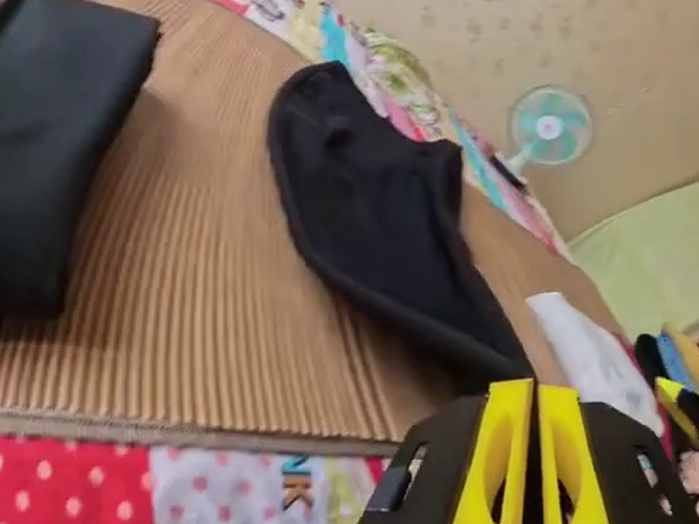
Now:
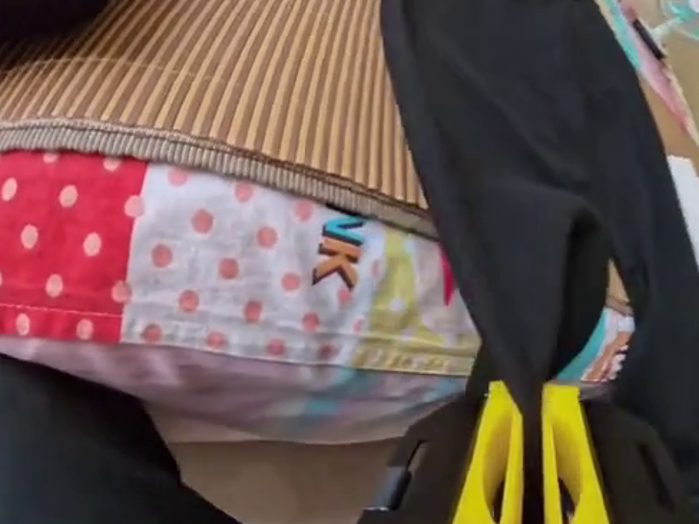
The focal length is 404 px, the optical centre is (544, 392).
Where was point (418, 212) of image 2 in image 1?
[343, 440]
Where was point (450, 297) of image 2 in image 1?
hidden
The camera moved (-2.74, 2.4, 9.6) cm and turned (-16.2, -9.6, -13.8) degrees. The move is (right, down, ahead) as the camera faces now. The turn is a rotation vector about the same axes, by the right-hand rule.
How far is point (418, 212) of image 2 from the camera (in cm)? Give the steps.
Same point in image 1: (343, 440)
Lens distortion: too large to triangulate
Depth by eye ≈ 22.3 cm
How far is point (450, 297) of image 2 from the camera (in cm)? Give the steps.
Same point in image 1: hidden, so can't triangulate
Depth by eye ≈ 25.2 cm
